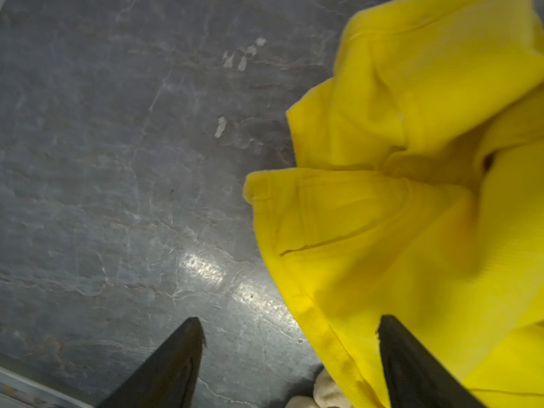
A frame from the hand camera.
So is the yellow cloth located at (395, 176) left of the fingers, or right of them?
Right, I think.

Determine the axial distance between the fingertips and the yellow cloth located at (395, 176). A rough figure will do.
8 centimeters or so.

